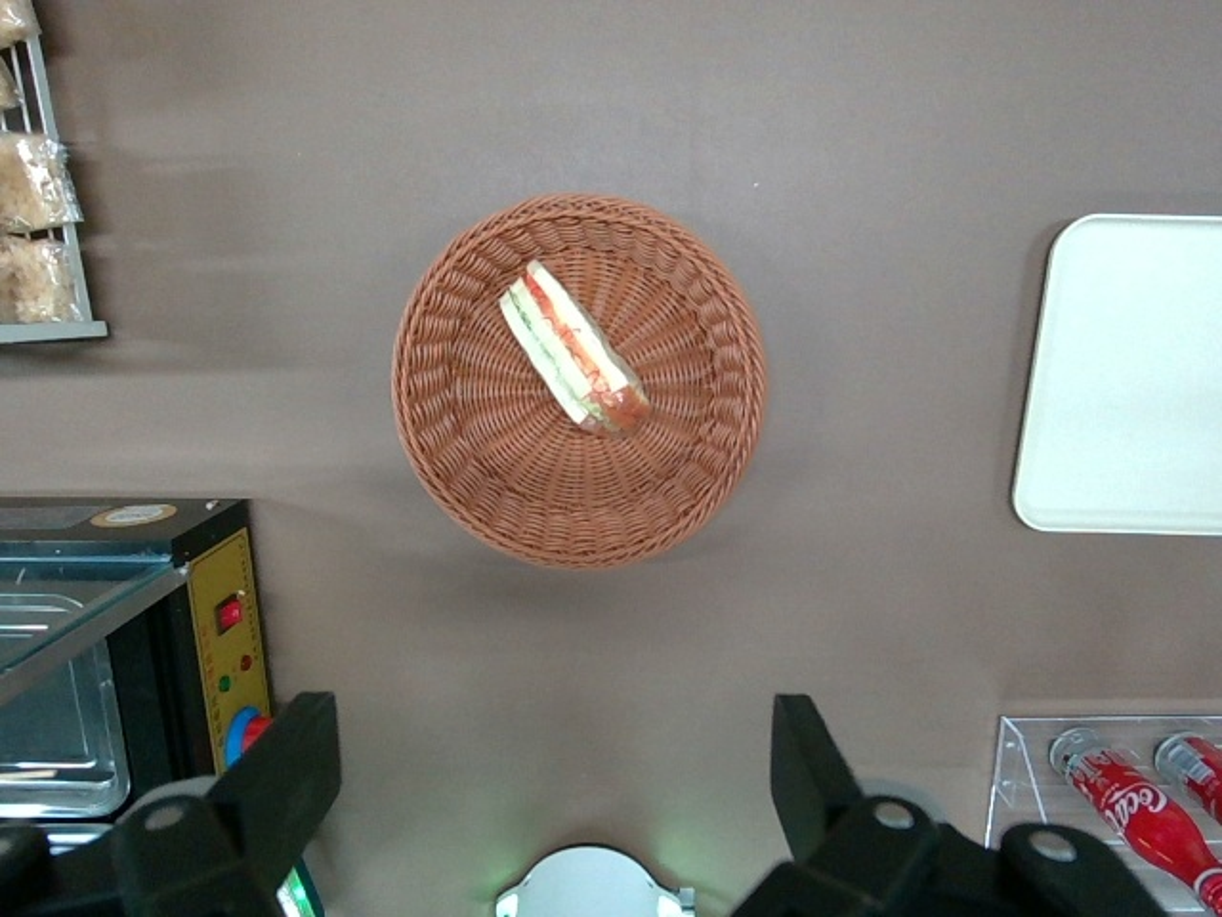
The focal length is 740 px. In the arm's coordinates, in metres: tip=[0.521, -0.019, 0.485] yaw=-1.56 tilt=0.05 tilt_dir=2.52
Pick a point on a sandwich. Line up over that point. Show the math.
Sandwich: at (575, 348)
Spot straight below the gripper: (615, 413)
Offset right in the image ≈ -0.025 m
Offset up in the image ≈ 0.060 m
Image right, in the arm's axes = (cos(yaw), sin(yaw)) = (cos(-1.56), sin(-1.56)) = (0.011, -1.000)
Image up, in the arm's axes = (-sin(yaw), cos(yaw)) = (1.000, 0.011)
Move = offset right × image right + offset up × image up = -0.025 × (0.011, -1.000) + 0.060 × (1.000, 0.011) = (0.060, 0.026) m
New position = tip + move = (0.521, -0.019) + (0.060, 0.026) = (0.581, 0.007) m
Distance to move = √(0.060² + 0.026²) = 0.065 m
Lined up to begin with (within 0.02 m)? 0.065 ≥ 0.02, so no
